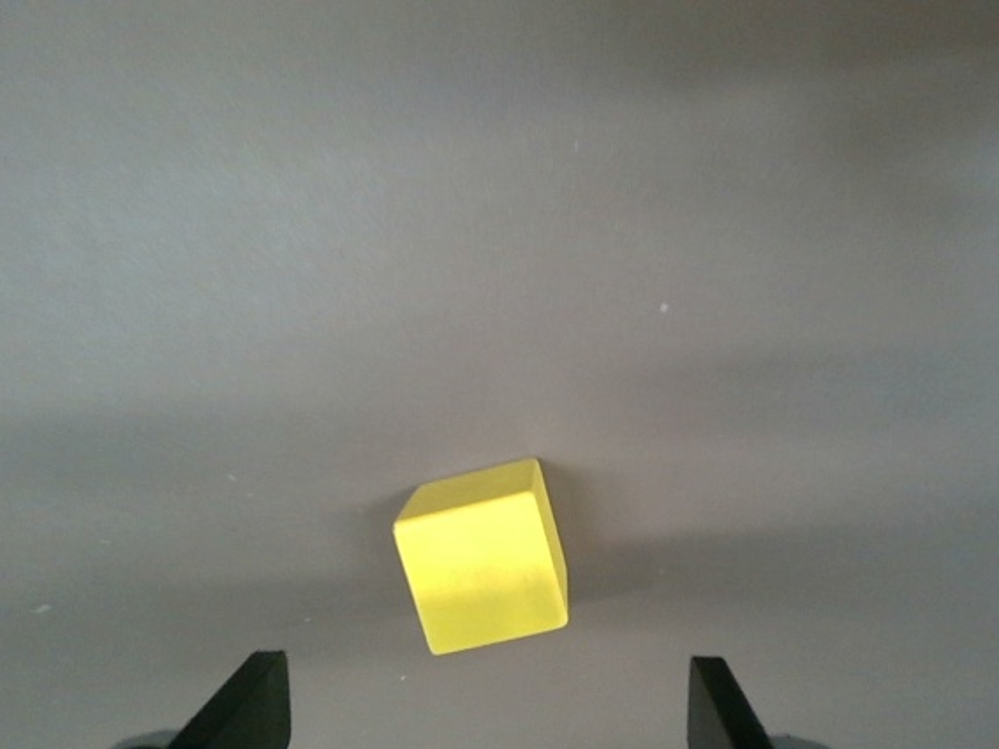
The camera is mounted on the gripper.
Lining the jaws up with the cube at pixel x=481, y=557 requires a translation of 0.8 centimeters left and 0.9 centimeters up.
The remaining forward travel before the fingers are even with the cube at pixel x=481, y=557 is 6.2 centimeters.
